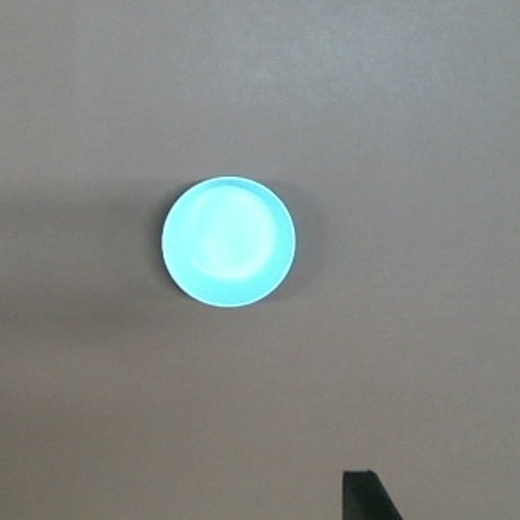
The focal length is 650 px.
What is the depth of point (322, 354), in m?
0.650
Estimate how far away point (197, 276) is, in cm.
61.7
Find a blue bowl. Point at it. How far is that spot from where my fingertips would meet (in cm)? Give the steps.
Where the fingertips would meet: pixel (151, 483), depth ≈ 16.4 cm
Blue bowl: pixel (229, 228), depth ≈ 61.4 cm
Forward = object depth - fingertip depth = 61.4 - 16.4 = 45.0 cm
Right of the fingertips ≈ 4.4 cm
Down from the fingertips ≈ -7.7 cm
Distance = √(forward² + right² + down²) = √(45.0² + 4.4² + (-7.7)²) = 45.9 cm
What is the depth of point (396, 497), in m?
0.678
